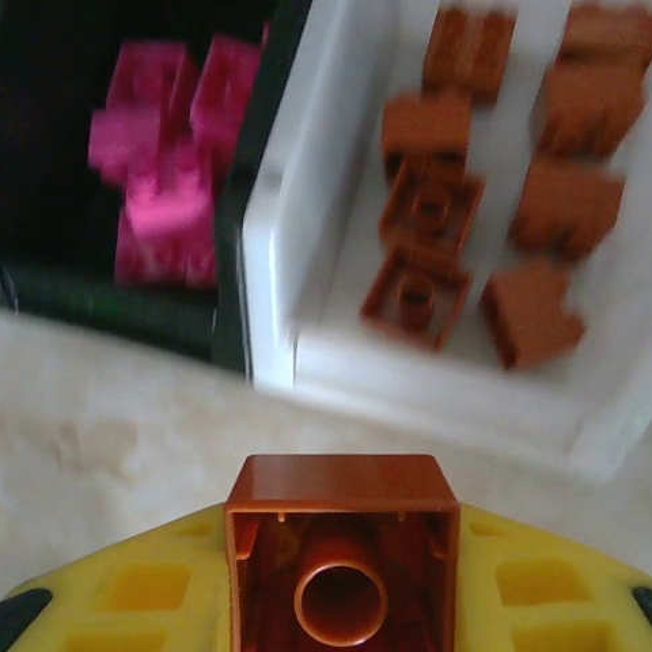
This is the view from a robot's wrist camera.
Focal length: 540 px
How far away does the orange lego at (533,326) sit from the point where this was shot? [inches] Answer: 7 in
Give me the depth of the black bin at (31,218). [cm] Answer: 21 cm
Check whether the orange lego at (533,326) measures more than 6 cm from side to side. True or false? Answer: false
